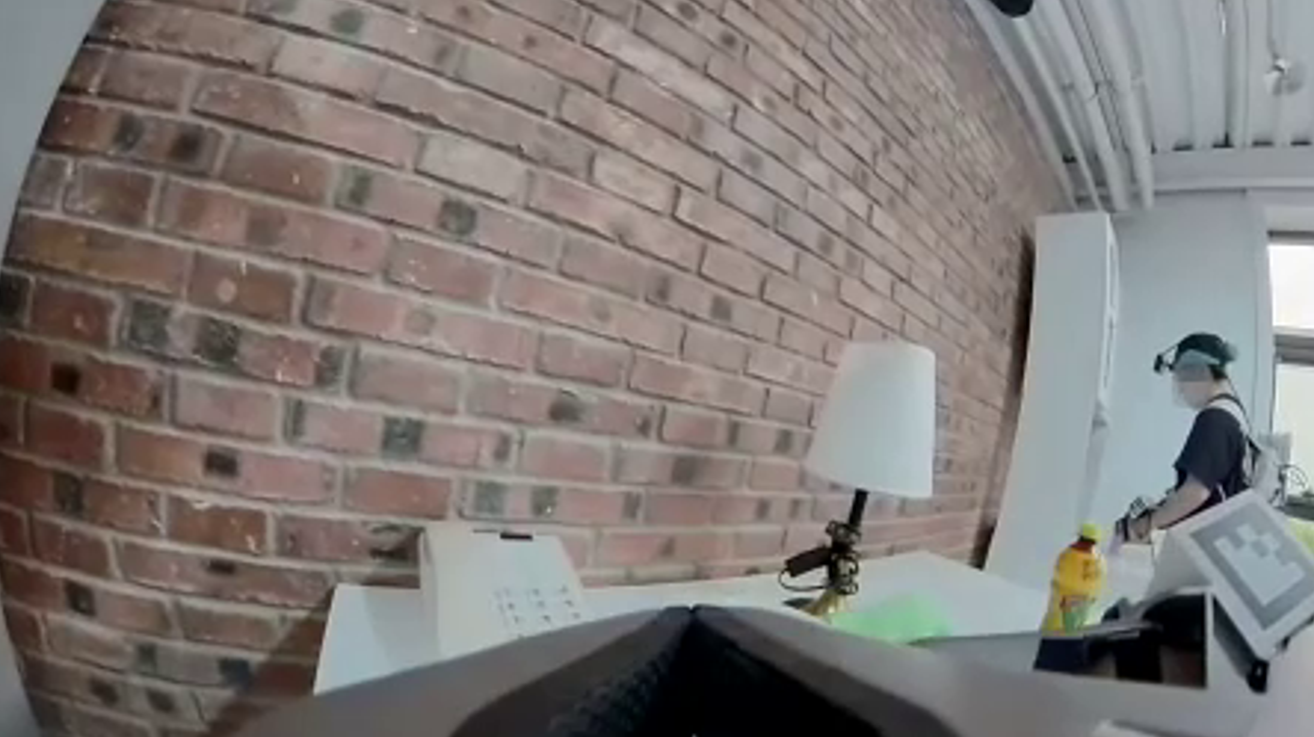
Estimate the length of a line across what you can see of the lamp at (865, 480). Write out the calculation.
Real size ≈ 14.7 cm
Endpoints: (809, 470), (932, 493)
Size in pixels = √((932 - 809)² + (493 - 470)²) = 125 px
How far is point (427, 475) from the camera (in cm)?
43.0
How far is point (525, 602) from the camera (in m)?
0.38
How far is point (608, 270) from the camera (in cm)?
52.8
